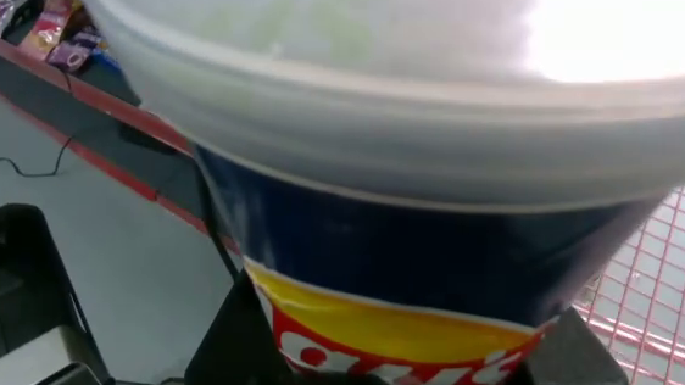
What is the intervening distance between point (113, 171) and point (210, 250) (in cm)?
43.2

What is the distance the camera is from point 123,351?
3.338 feet

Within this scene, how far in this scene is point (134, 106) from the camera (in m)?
0.749

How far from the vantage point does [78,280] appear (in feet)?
3.751

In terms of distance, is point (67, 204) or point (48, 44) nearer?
point (48, 44)

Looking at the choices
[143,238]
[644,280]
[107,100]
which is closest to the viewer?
[644,280]

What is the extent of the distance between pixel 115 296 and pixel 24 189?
59.6cm

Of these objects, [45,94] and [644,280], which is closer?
[644,280]

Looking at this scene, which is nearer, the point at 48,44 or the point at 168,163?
the point at 48,44

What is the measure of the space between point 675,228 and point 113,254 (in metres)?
1.275

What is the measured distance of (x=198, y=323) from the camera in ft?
3.349

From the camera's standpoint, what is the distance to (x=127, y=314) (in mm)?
1064

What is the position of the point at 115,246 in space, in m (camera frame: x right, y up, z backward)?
(-0.670, -0.160, -1.173)

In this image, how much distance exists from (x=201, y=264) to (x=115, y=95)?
504mm

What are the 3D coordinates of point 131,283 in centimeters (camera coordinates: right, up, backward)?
(-59.0, -25.4, -110.7)

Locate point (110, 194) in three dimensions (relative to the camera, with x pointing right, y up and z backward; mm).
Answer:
(-735, -7, -1263)

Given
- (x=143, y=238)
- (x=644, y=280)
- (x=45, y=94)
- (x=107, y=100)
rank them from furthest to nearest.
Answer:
1. (x=45, y=94)
2. (x=143, y=238)
3. (x=107, y=100)
4. (x=644, y=280)

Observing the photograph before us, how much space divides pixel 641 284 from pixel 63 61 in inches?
41.48

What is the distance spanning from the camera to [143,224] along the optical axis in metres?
1.185

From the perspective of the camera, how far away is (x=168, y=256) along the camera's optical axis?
44.19 inches

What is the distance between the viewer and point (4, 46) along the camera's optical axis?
0.946 m

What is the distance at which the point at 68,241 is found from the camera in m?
1.212

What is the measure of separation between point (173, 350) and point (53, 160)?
0.859 metres
